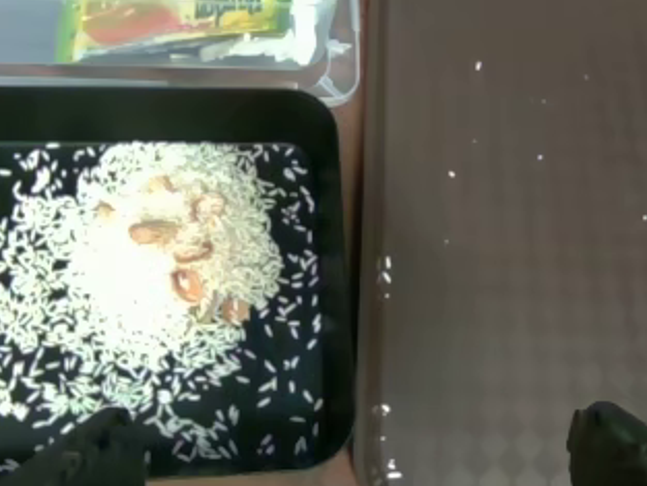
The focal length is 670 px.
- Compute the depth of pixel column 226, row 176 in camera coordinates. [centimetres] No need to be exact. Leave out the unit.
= 37
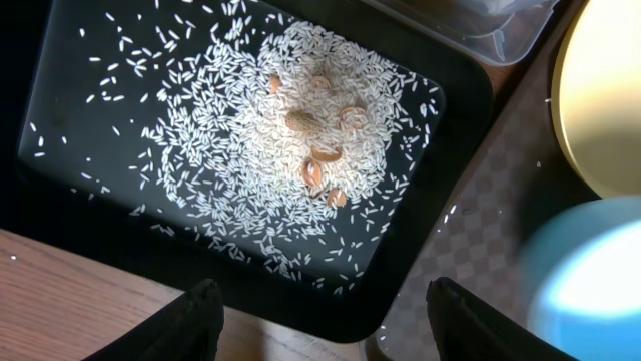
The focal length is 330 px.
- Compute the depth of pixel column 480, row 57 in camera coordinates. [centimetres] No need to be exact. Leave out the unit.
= 20
